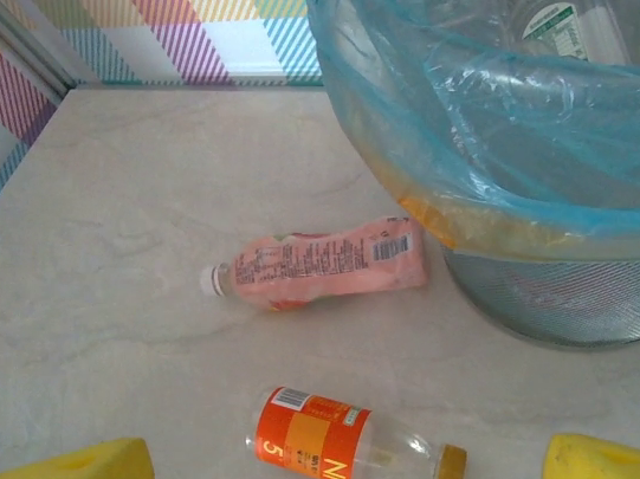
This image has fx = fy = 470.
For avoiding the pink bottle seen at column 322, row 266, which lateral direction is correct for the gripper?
right
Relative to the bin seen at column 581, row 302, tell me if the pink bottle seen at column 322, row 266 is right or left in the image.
left
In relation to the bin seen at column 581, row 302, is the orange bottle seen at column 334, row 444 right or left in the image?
left
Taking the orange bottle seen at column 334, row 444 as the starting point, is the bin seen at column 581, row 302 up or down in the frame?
up
